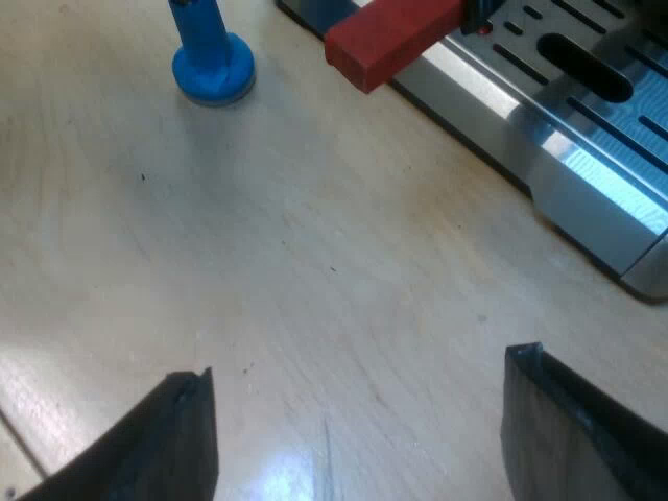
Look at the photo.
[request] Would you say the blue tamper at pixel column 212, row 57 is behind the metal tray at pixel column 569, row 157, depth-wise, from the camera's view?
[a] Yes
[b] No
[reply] a
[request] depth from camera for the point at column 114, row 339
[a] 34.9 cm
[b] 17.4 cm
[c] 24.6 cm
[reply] a
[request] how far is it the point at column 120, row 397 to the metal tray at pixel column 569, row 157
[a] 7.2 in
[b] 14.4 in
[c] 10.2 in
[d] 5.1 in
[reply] c
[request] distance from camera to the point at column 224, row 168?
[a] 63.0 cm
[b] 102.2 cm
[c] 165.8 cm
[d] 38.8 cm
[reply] d
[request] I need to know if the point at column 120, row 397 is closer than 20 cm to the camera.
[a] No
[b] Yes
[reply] a
